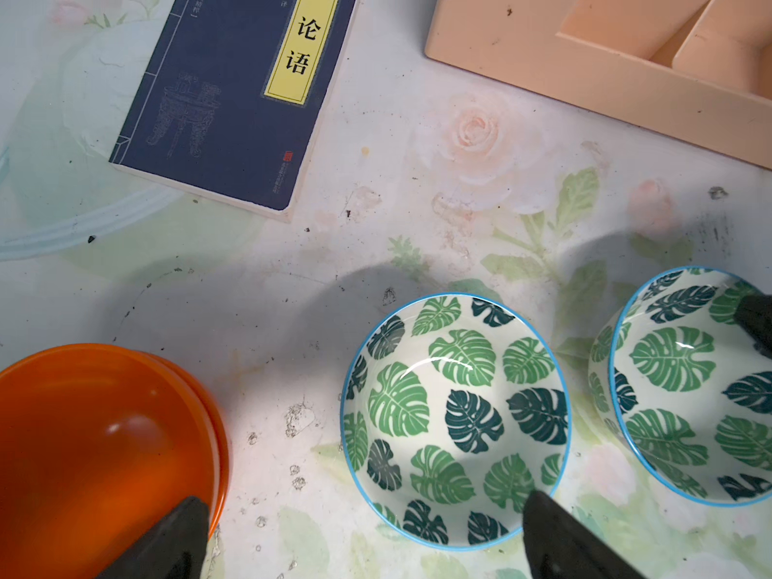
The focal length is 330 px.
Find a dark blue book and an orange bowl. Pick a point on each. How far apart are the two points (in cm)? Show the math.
Dark blue book: pixel (216, 135), depth ≈ 22.4 cm
Orange bowl: pixel (86, 439), depth ≈ 17.6 cm
Offset across the image ≈ 18.3 cm
Depth offset = 22.4 − 17.6 = 4.8 cm
Straight-line distance = √(offset across the image² + depth offset²) = √(18.3² + 4.8²) = 18.9 cm
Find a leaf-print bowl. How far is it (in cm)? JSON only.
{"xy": [456, 412], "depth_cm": 21.7}
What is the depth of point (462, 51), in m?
0.23
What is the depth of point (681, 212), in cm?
25.9
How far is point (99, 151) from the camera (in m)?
0.23
